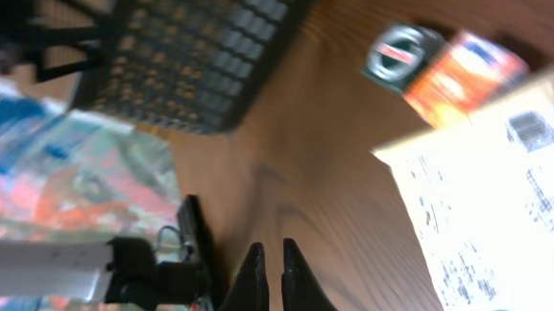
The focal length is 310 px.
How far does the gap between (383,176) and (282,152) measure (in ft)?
0.584

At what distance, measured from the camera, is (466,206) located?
212mm

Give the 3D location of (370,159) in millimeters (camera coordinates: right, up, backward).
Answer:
(99, -5, -336)

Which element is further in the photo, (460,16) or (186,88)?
(186,88)

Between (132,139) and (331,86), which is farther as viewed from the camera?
(132,139)

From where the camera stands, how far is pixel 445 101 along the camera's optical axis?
0.850ft

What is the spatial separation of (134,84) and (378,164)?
0.367m

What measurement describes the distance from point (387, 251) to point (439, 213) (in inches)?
3.30

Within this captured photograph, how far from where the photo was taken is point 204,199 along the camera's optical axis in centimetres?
62.6

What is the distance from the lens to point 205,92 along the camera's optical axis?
1.713ft

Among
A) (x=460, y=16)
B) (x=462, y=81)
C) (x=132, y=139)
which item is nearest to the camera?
(x=462, y=81)

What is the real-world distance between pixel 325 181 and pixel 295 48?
0.251 m

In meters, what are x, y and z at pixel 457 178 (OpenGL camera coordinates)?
(0.126, -0.016, -0.221)

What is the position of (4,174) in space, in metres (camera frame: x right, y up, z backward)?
(-0.758, -0.052, -0.830)

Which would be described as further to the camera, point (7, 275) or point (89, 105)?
point (89, 105)

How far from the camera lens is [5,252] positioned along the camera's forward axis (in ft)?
1.163

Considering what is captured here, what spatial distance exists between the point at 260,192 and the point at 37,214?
856 mm

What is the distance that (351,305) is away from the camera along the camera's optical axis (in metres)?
0.305

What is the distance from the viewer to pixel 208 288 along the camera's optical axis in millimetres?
473

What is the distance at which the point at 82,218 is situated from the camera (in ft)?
3.266

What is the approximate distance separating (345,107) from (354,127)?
3.4 centimetres

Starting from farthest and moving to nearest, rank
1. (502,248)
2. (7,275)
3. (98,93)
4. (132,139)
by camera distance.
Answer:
1. (132,139)
2. (98,93)
3. (7,275)
4. (502,248)

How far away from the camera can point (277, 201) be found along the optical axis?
0.440 metres
